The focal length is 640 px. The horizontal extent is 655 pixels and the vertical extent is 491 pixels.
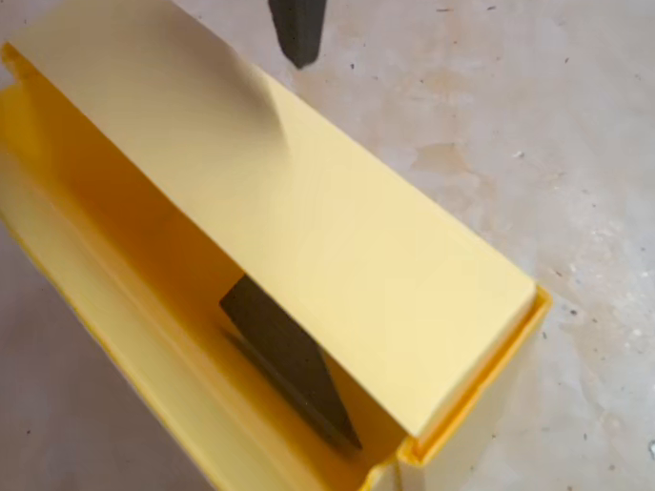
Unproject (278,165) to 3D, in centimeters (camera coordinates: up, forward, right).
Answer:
(1.7, 14.3, -1.0)

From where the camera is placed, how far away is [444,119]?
0.27m

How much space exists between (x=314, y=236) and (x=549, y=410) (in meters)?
0.12

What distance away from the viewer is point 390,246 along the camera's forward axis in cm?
13.1

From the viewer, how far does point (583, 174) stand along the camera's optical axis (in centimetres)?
24.8

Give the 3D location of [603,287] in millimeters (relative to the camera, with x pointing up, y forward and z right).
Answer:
(-13, 229, 99)

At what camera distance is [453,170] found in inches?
10.14

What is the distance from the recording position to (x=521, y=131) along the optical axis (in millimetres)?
260

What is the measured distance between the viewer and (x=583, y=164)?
0.822 feet

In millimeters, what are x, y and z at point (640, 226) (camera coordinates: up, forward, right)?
(7, 237, 116)

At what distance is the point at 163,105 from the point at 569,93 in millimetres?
181

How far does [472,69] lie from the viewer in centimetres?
27.7

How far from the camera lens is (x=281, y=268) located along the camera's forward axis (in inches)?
5.11

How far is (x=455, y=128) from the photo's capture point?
0.871 feet
